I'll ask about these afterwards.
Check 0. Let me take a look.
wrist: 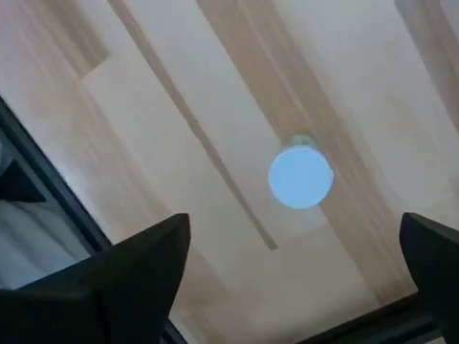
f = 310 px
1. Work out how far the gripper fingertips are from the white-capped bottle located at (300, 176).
1.0 in
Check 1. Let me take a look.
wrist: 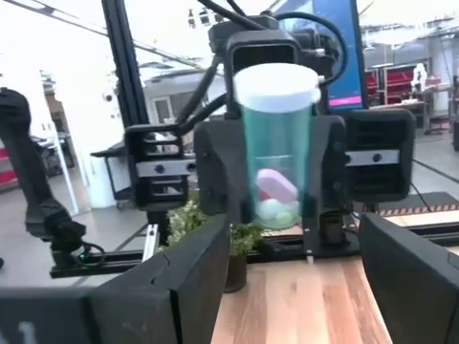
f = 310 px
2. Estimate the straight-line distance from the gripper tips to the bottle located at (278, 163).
1.0 in
